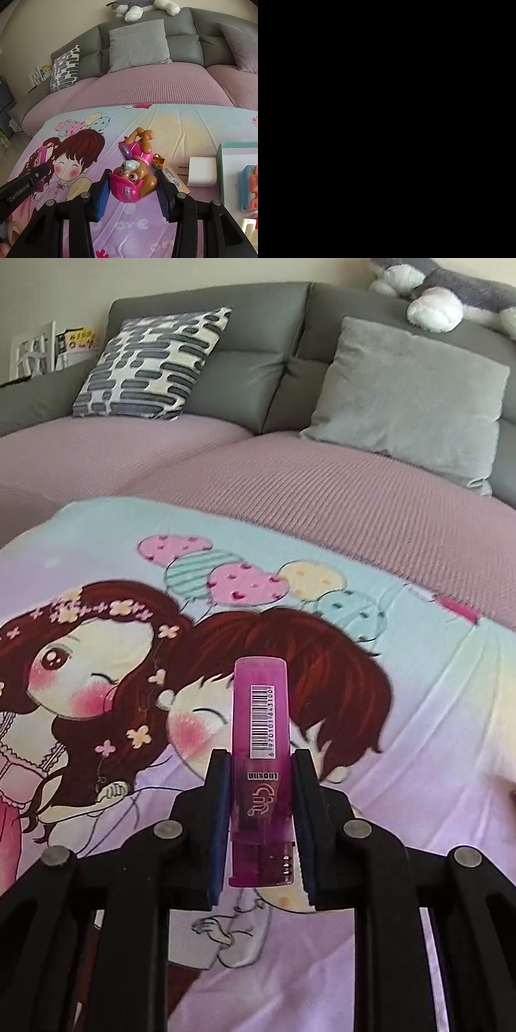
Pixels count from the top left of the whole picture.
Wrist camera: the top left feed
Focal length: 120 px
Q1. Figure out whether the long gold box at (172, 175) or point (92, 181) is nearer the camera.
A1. long gold box at (172, 175)

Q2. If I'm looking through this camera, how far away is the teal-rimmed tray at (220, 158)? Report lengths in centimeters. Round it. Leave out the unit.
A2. 14

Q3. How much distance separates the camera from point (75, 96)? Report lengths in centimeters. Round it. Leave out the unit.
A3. 63

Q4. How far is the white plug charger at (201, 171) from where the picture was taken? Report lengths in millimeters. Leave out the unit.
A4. 136

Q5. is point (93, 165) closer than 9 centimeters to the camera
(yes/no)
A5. no

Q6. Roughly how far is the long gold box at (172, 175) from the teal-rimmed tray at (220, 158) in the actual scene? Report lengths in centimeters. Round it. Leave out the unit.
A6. 8

